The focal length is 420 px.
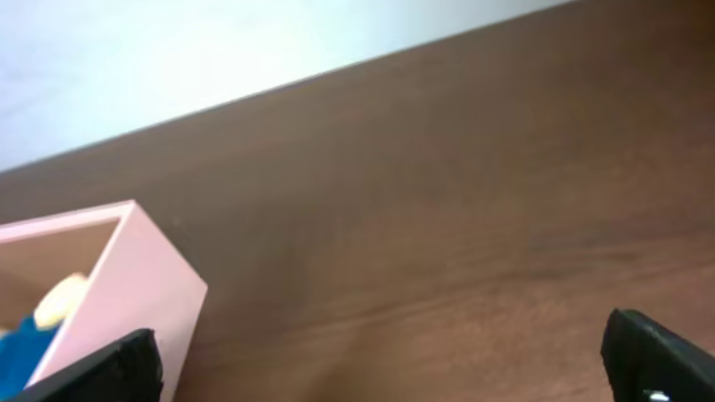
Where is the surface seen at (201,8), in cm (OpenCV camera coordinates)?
(-19.8, -24.6, 52.7)

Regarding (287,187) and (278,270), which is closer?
(278,270)

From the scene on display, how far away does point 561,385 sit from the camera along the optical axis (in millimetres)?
229

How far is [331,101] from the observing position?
1.748 ft

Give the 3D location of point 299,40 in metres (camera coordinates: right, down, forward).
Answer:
(-0.080, -0.220, 0.568)

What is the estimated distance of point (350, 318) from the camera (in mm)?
295

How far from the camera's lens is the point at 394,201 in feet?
1.215

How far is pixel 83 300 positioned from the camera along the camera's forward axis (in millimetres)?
234

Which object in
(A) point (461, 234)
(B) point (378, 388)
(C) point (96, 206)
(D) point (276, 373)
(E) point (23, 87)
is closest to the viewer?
(B) point (378, 388)

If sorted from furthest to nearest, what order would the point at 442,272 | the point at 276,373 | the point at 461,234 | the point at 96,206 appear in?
1. the point at 96,206
2. the point at 461,234
3. the point at 442,272
4. the point at 276,373

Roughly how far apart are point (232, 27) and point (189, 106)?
137 mm

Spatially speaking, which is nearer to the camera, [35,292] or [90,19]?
[35,292]

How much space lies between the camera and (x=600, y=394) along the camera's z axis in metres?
0.222

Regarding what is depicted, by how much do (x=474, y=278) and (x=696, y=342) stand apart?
12.6 cm

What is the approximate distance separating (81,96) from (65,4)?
0.405 feet

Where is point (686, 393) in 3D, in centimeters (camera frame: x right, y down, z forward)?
(5.3, 3.1, 6.6)

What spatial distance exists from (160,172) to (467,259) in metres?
0.390

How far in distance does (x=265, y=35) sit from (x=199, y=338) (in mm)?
409

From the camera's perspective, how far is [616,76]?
0.423 meters

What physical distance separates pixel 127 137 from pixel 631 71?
649mm

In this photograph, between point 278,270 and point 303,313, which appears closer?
point 303,313

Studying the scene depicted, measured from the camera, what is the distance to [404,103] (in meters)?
0.487

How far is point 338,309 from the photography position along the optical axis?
303 millimetres
